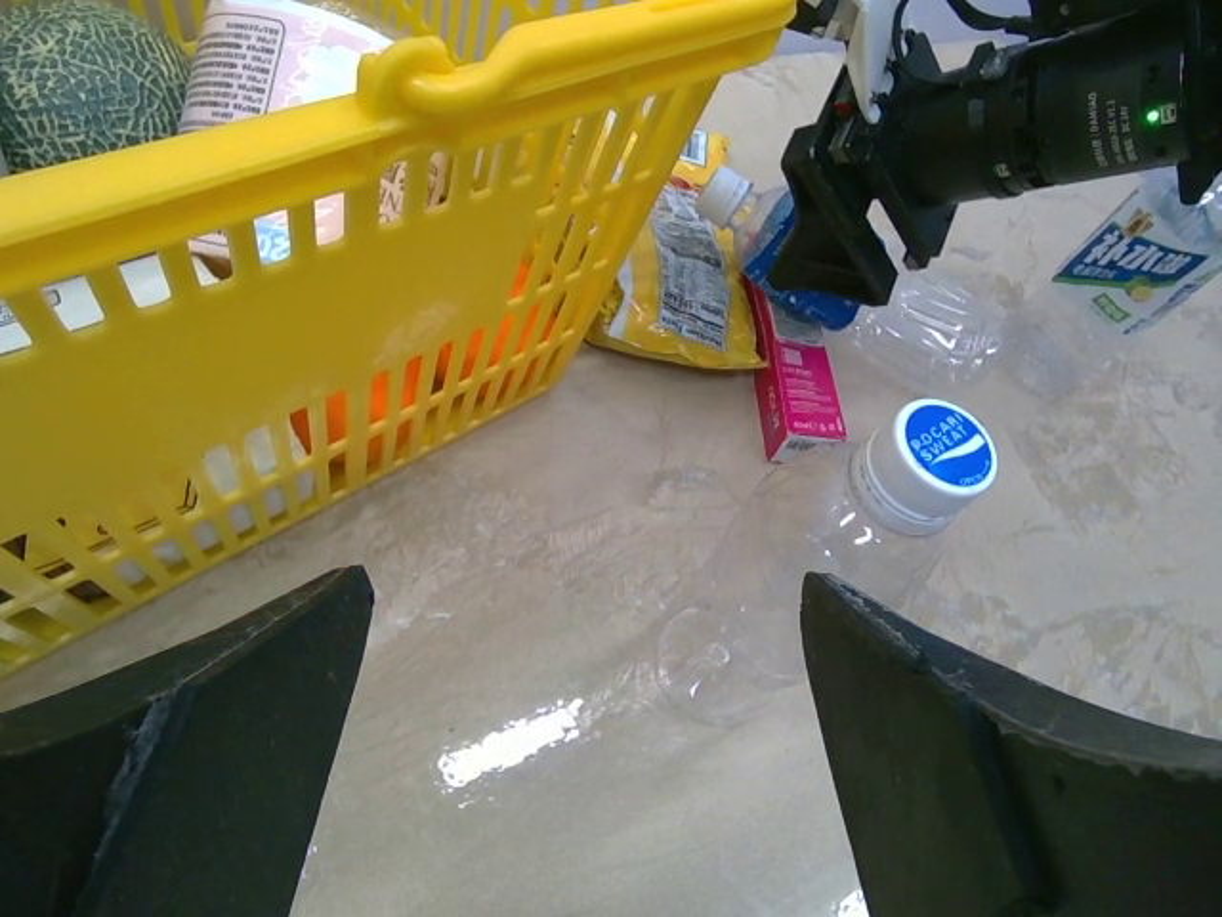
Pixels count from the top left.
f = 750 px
What's the dark blue label located at (948, 444)'s width in inches?
1.0 in.

nearer the camera? the yellow packet located at (676, 306) or the dark blue label located at (948, 444)
The dark blue label.

